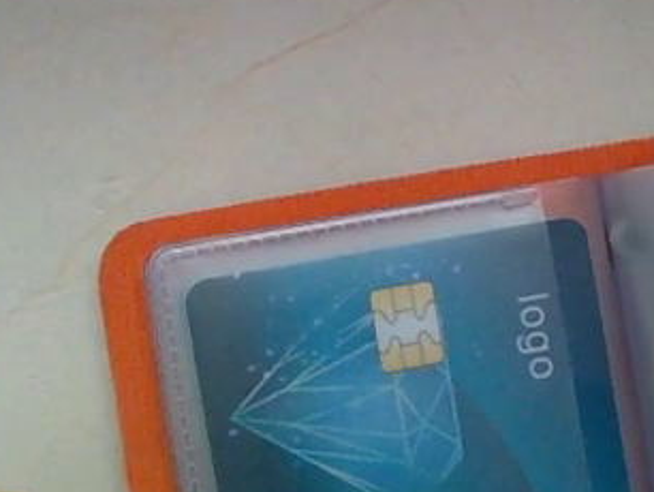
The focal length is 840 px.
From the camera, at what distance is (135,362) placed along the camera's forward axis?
0.122m

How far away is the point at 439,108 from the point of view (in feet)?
0.407

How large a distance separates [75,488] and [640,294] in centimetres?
8.4

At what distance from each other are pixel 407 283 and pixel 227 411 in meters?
0.030

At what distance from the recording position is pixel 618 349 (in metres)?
0.118

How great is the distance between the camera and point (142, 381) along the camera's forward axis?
0.399ft

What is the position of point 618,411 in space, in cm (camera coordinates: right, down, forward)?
(4.2, 2.4, 11.7)

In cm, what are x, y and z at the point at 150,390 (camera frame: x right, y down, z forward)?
(-2.4, 2.0, 12.2)

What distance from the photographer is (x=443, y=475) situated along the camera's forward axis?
11.6cm

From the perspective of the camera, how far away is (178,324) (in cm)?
12.1

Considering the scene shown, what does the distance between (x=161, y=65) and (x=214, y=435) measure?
0.052 metres

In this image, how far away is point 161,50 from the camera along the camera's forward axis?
0.406ft

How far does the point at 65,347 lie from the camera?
0.123 metres

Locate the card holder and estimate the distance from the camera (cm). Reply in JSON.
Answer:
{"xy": [137, 420], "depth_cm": 12.2}
